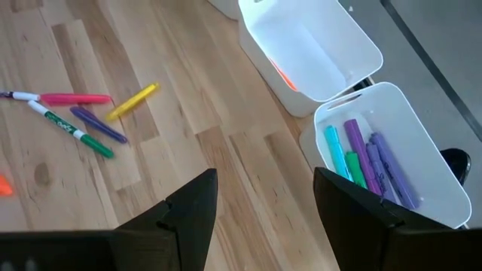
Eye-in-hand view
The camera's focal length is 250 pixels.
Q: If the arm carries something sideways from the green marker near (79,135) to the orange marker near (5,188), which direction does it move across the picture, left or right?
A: Left
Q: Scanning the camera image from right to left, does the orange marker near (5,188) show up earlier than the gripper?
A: No
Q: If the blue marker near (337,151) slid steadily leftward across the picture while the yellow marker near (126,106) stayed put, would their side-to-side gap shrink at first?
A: Yes
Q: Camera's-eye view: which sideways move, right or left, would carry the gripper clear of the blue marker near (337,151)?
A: Left
